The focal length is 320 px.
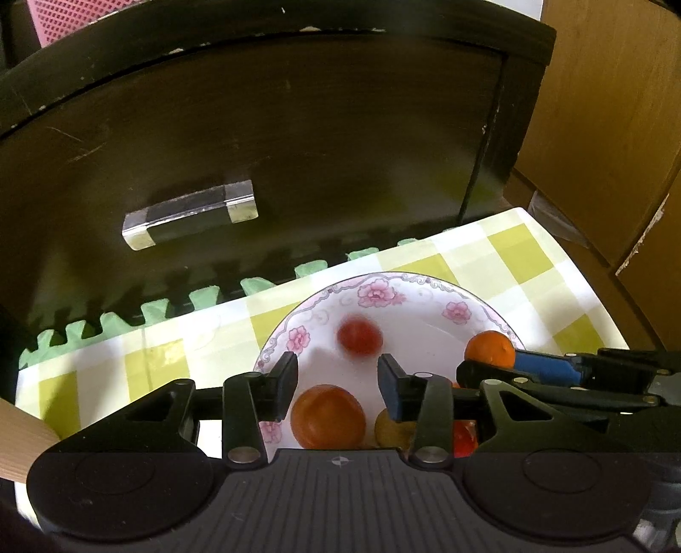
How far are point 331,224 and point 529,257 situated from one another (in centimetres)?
19.3

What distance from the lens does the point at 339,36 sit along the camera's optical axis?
132 mm

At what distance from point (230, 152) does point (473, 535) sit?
20.0 cm

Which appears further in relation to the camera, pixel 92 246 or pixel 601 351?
pixel 92 246

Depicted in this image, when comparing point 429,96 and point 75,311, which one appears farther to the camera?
point 75,311

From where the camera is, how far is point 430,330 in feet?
0.725

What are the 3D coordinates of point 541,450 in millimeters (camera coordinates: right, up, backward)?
(45, -37, -54)

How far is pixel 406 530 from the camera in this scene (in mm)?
40

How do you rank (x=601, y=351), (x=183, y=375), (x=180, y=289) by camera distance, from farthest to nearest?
(x=180, y=289), (x=183, y=375), (x=601, y=351)

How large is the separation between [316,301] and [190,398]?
13.2 centimetres

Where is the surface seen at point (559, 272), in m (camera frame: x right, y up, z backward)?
(0.218, 0.014, -0.260)

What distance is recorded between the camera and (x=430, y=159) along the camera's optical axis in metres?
0.221

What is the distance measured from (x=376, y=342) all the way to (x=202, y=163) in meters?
0.163

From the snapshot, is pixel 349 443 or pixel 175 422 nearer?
pixel 175 422

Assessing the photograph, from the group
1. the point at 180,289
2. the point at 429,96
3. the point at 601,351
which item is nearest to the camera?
the point at 601,351

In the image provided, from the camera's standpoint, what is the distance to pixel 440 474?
2.09 inches

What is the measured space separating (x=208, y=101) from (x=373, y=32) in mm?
98

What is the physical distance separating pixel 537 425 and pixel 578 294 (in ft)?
0.856

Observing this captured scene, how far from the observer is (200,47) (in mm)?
114

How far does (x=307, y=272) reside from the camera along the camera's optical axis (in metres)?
0.262

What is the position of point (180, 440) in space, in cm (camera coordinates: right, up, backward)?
(-3.7, -3.6, -6.1)

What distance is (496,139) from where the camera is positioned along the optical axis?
0.218 metres

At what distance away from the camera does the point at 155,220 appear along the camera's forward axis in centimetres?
17.0
